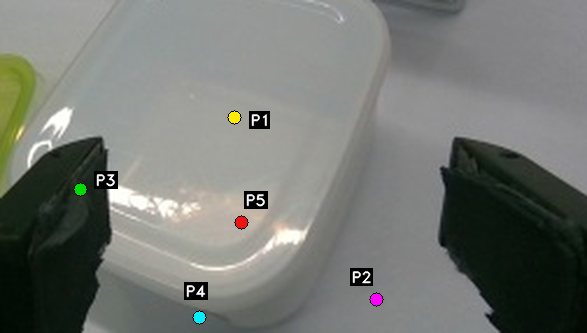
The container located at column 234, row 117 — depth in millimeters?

Looks like 169 mm.

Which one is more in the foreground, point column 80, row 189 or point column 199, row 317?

Going with point column 80, row 189.

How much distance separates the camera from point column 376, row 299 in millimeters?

It's roughly 205 mm from the lens.

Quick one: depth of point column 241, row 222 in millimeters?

Around 152 mm.

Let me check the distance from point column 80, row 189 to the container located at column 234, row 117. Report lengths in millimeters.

91 mm

